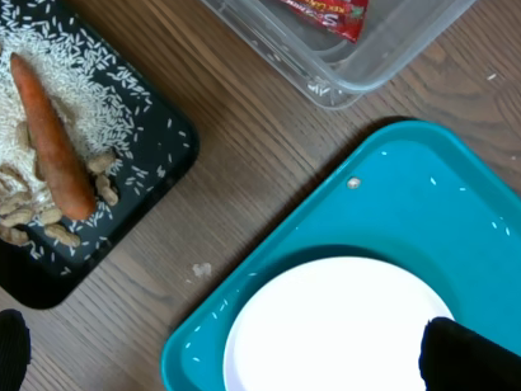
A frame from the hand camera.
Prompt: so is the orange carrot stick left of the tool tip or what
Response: Yes

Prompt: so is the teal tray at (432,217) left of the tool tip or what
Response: No

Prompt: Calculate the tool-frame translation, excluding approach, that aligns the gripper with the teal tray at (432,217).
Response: Right: 15.9 centimeters; down: 8.8 centimeters

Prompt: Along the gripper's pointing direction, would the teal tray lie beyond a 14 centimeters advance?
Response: Yes

